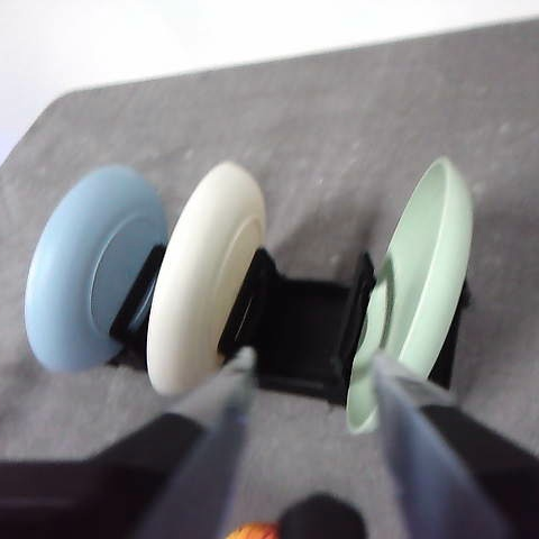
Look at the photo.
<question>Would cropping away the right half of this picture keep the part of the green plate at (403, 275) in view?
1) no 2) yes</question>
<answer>1) no</answer>
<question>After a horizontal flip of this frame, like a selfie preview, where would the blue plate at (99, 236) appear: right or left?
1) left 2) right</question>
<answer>2) right</answer>
